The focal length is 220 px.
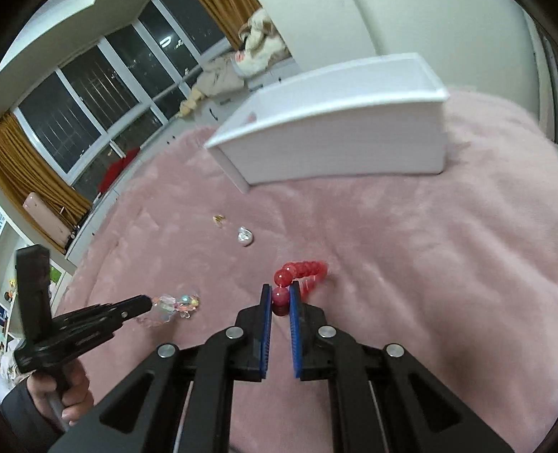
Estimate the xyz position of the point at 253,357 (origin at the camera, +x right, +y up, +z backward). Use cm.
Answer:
(-0.9, -4.6, -6.8)

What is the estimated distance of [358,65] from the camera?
24.5 centimetres

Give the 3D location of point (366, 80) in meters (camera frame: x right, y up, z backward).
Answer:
(0.130, 0.222, -0.259)

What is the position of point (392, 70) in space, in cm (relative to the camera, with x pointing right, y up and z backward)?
(16.2, 22.8, -22.6)

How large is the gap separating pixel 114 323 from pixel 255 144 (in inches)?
9.98

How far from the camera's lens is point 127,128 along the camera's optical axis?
6.241ft

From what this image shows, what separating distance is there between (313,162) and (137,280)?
1.242 ft

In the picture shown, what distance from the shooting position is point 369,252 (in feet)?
0.581

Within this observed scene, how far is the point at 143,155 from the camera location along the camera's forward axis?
159.2cm

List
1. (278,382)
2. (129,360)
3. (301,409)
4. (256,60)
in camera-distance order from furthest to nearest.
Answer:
1. (256,60)
2. (129,360)
3. (278,382)
4. (301,409)

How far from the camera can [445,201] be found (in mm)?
161

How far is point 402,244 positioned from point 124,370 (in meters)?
0.425

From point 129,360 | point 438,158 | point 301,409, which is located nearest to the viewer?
point 301,409

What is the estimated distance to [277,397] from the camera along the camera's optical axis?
0.139 meters

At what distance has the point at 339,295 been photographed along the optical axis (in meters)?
0.171

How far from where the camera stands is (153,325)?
257 millimetres

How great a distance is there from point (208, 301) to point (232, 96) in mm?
1724

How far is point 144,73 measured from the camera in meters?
1.875

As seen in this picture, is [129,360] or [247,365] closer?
[247,365]

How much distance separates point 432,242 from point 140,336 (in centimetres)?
39.3

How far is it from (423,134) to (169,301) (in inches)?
14.20

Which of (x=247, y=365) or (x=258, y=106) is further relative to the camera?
(x=258, y=106)
